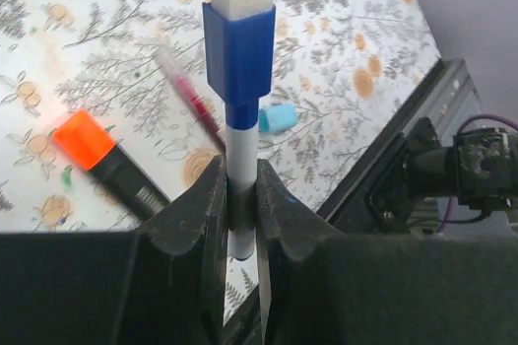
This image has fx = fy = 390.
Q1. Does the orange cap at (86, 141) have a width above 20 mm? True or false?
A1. True

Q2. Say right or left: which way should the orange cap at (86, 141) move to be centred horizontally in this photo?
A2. right

